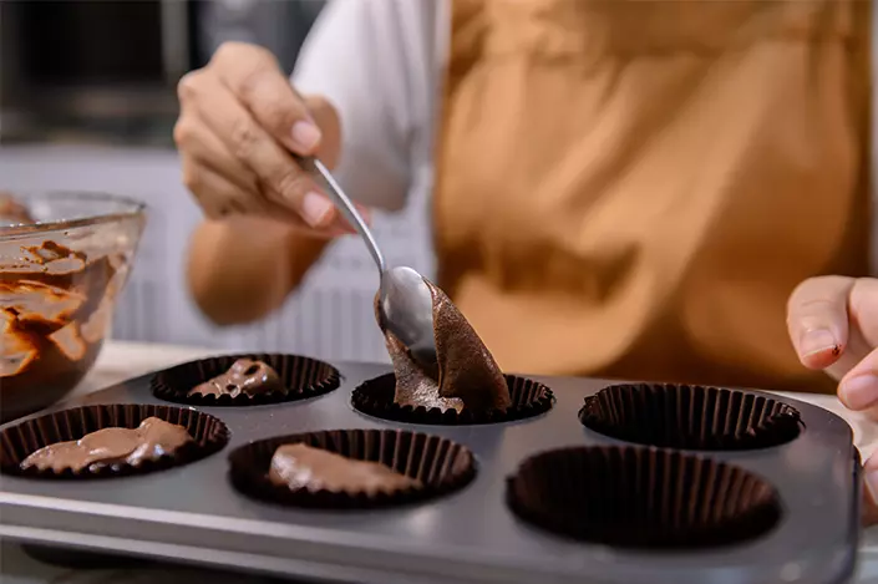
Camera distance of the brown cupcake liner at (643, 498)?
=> about 370 millimetres
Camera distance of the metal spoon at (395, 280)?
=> about 452 millimetres
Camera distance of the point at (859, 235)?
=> about 552 millimetres
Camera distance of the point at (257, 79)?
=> about 514 millimetres
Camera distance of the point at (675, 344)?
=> about 557 millimetres
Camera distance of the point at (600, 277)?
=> about 568 millimetres
